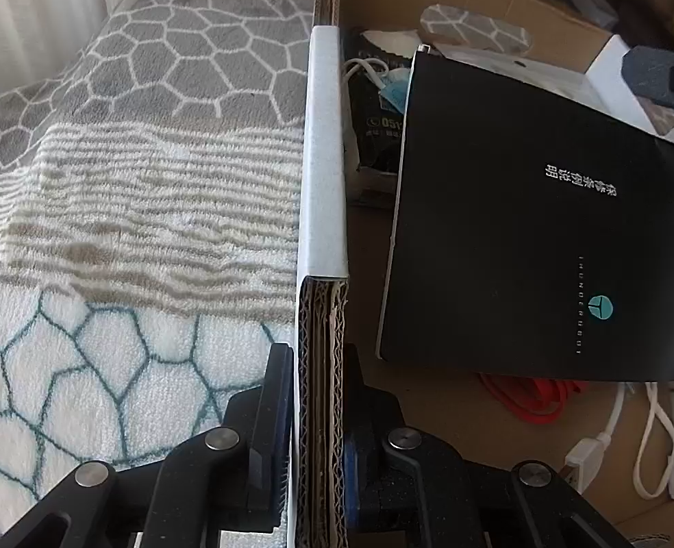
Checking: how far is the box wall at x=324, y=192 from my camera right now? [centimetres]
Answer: 9.3 cm.
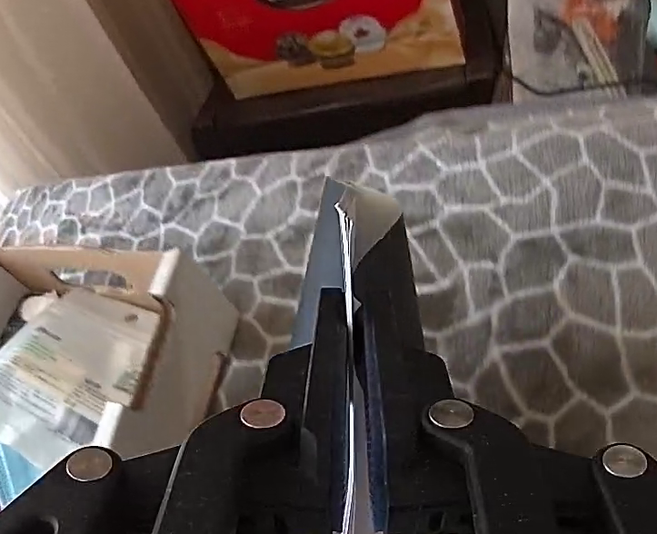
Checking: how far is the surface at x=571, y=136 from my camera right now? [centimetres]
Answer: 28.8 cm.
